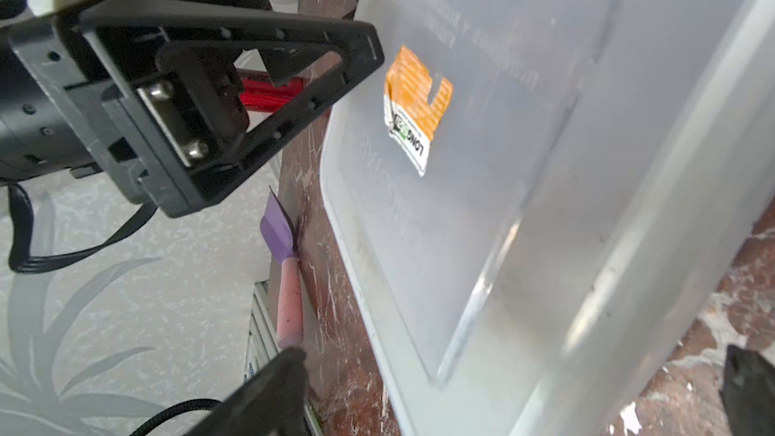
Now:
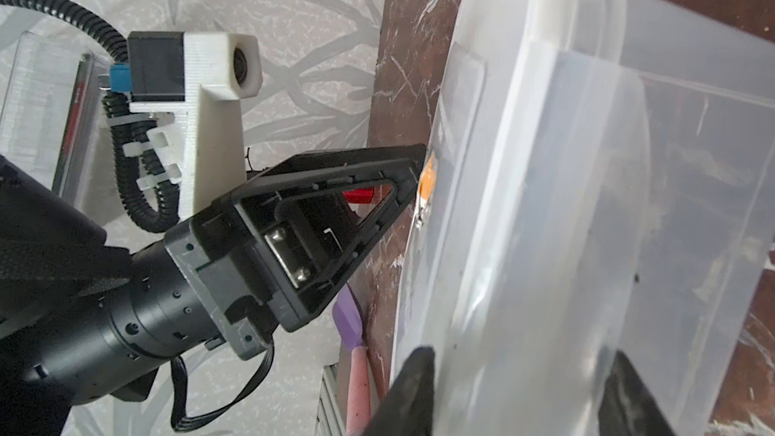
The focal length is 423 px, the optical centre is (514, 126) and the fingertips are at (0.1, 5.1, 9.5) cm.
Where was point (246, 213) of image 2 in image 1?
[105, 51]
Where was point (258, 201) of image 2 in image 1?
[130, 36]
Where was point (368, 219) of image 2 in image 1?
[300, 94]
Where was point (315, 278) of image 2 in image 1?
[216, 156]
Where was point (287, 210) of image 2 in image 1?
[177, 58]
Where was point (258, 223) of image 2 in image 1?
[128, 68]
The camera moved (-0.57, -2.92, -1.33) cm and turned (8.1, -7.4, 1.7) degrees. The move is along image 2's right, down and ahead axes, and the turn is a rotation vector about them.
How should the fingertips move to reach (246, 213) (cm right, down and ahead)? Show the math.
Match in image 1: (105, 51)
Lens distortion: small, but non-square pixels can throw off triangulation
Depth: about 18.7 cm
Right of the camera: about -11.9 cm
Down from the camera: about 3.6 cm
Offset = (right, down, depth) - fingertips = (-11.9, 3.6, 18.7) - (0.1, 5.1, 9.5) = (-12.0, -1.5, 9.2) cm
Would the fingertips close on that exact spot? no
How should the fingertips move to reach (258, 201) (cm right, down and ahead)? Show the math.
Match in image 1: (130, 36)
Lens distortion: small, but non-square pixels can throw off triangulation
Depth: about 19.2 cm
Right of the camera: about -11.6 cm
Down from the camera: about 3.2 cm
Offset = (right, down, depth) - fingertips = (-11.6, 3.2, 19.2) - (0.1, 5.1, 9.5) = (-11.7, -1.9, 9.7) cm
Would the fingertips close on that exact spot? no
